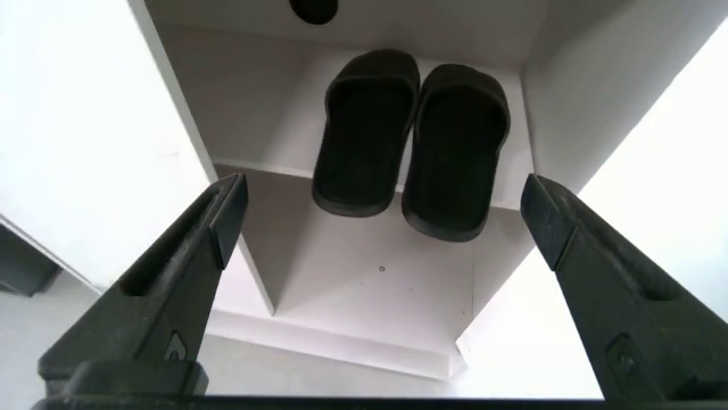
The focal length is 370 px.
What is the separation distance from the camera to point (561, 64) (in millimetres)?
330

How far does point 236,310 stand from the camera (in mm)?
519

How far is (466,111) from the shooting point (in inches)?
13.57

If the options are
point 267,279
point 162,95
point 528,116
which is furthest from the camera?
point 267,279

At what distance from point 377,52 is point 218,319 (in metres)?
0.466

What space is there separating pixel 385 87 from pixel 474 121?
90mm

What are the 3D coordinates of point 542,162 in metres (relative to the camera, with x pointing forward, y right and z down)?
(0.334, 0.161, -0.038)

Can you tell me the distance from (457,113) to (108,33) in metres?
0.270

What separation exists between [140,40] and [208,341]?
549mm

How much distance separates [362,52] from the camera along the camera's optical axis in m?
0.449

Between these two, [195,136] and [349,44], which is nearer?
[195,136]

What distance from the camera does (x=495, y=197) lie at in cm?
33.2

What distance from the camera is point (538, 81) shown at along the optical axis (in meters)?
0.381

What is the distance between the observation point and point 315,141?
368 millimetres

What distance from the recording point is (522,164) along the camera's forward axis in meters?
0.357

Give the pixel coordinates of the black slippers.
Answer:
(448, 154)

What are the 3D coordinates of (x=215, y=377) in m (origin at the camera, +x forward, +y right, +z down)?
(0.579, -0.231, 0.271)

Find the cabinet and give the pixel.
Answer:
(593, 103)

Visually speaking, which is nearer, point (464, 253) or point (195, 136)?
point (195, 136)
